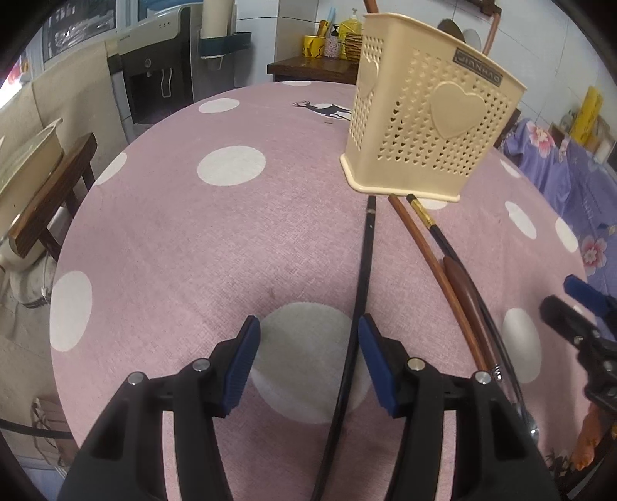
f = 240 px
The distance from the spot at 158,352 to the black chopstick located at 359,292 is 12.9 centimeters.
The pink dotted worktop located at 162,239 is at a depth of 15.2 centimeters.
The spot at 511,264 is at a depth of 17.6 centimeters.
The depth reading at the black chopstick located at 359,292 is 14.5 centimeters.
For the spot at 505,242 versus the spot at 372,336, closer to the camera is the spot at 372,336.
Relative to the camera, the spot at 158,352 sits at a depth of 10.9 centimeters.
